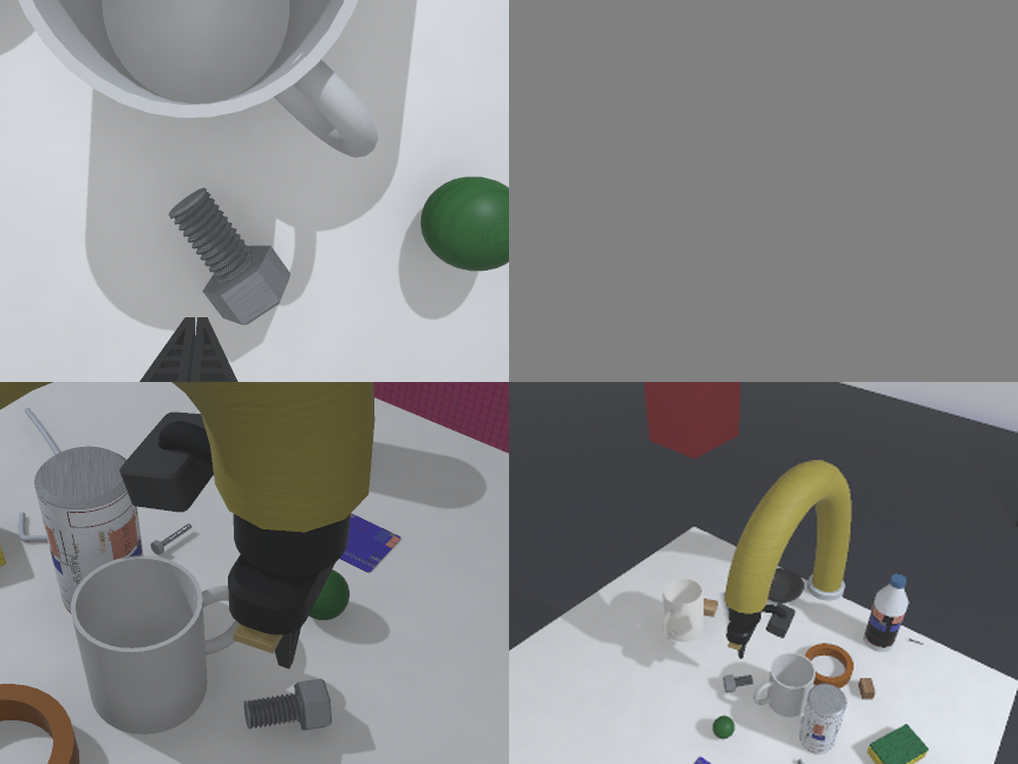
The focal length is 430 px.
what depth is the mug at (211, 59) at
18.1 centimeters
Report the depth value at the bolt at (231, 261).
17.9 centimeters
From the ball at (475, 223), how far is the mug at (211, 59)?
12.3 centimeters
